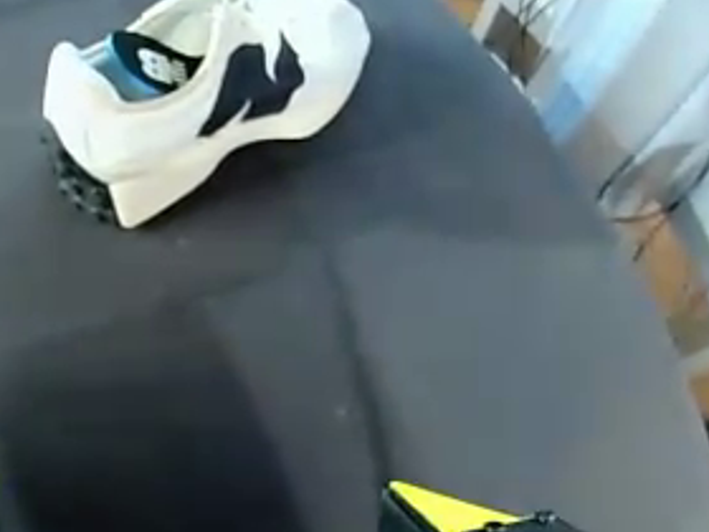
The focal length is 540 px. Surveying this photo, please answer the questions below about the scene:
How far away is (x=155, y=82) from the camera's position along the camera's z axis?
284 millimetres

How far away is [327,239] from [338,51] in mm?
141

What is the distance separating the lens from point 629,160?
79.1 centimetres

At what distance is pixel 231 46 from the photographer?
0.31 m

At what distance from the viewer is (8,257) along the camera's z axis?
301mm

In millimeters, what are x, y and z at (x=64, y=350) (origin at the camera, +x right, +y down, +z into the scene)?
(-173, 52, 287)

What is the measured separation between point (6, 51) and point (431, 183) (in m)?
0.39

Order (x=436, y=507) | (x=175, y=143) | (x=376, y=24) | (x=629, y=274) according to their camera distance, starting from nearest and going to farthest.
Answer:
1. (x=436, y=507)
2. (x=175, y=143)
3. (x=629, y=274)
4. (x=376, y=24)

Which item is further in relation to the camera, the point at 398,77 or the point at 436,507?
the point at 398,77

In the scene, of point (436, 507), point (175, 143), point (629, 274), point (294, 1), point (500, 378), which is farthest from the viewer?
point (629, 274)

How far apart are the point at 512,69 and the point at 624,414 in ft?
3.77

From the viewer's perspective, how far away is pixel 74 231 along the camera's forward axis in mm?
323

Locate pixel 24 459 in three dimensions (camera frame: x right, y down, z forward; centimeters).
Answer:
(-18.3, 11.4, 25.0)

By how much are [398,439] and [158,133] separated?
0.776ft

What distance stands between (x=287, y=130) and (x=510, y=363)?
233 millimetres

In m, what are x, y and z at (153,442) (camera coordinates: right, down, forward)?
(-0.112, 0.102, 0.280)

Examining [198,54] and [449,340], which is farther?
[449,340]

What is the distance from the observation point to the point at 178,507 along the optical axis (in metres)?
0.27

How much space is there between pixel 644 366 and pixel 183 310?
0.38m

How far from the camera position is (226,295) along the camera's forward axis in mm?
335

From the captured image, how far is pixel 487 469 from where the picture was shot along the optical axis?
33.5 cm

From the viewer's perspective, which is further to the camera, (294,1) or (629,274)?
(629,274)

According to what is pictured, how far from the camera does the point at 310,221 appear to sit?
378 mm
